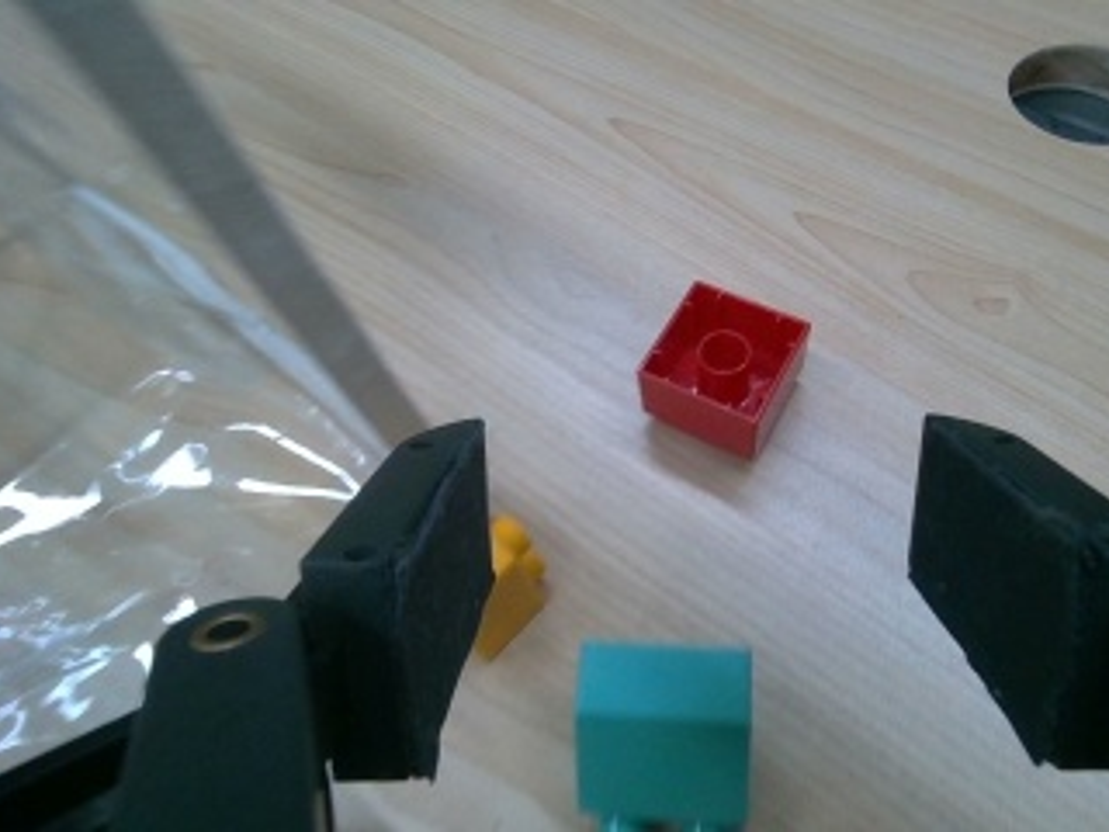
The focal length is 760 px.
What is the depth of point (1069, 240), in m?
0.216
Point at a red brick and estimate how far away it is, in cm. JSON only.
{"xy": [726, 365], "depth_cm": 19.1}
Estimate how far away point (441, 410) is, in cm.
20.5
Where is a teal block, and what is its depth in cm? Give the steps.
Location: (663, 726)
Endpoints: (577, 736), (750, 736)
Size in the image = 750 - 577 = 173 px
Physical size ≈ 3.1 cm
Depth = focal length × physical size / size in the image = 760 × 3.1 / 173 = 13.6 cm
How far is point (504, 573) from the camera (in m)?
0.149
